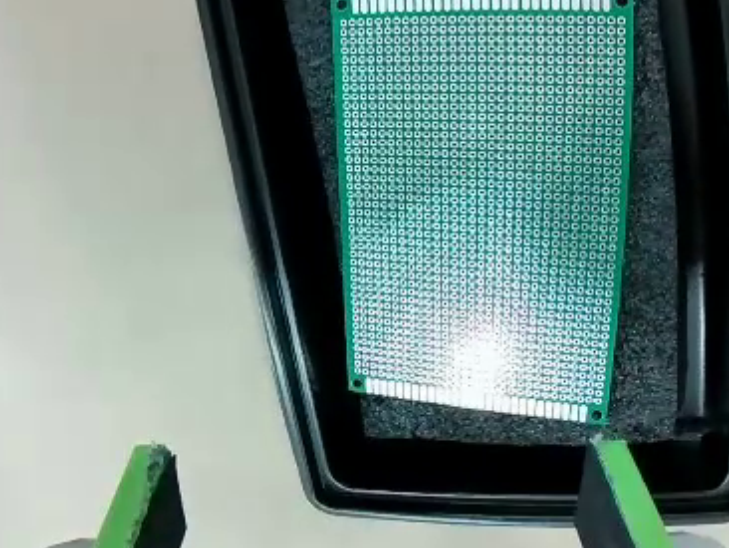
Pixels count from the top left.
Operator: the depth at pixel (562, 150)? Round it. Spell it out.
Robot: Seven inches
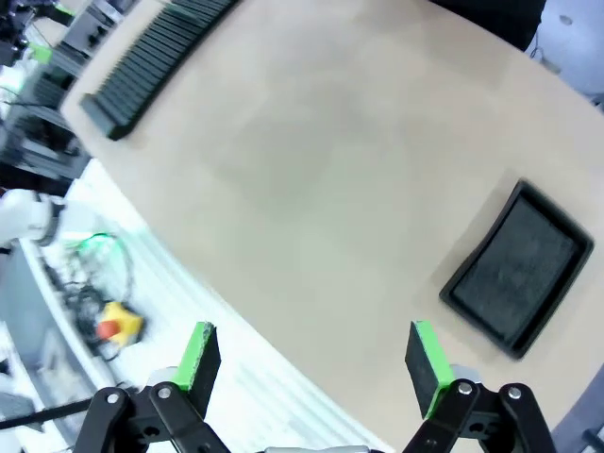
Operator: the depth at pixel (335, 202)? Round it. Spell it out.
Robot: Eighteen inches
